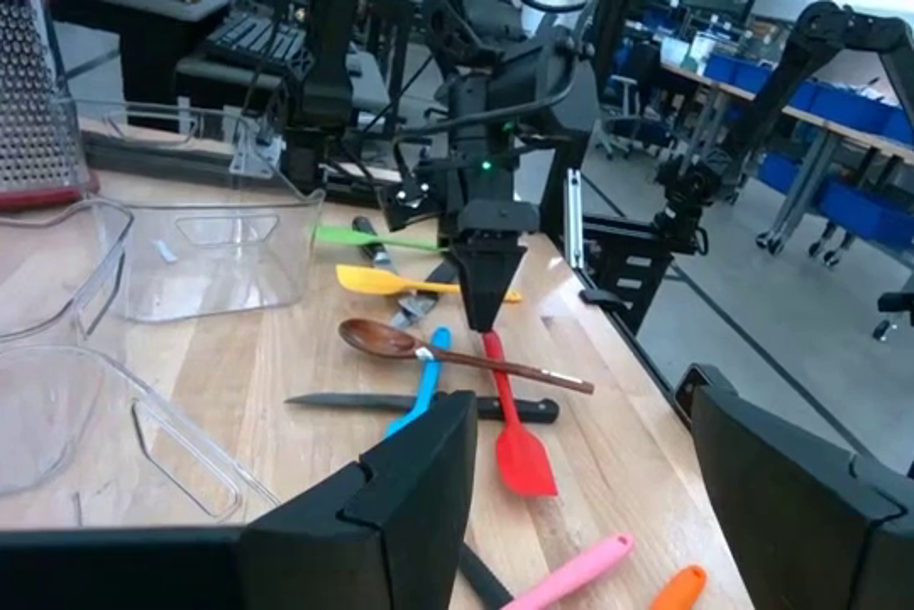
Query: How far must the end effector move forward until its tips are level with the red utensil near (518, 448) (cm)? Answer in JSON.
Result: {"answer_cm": 24.4}
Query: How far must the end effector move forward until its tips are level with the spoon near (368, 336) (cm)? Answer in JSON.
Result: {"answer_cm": 33.3}
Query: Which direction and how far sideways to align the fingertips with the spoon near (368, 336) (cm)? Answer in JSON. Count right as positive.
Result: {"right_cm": -14.8}
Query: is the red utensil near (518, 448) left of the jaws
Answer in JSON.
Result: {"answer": true}
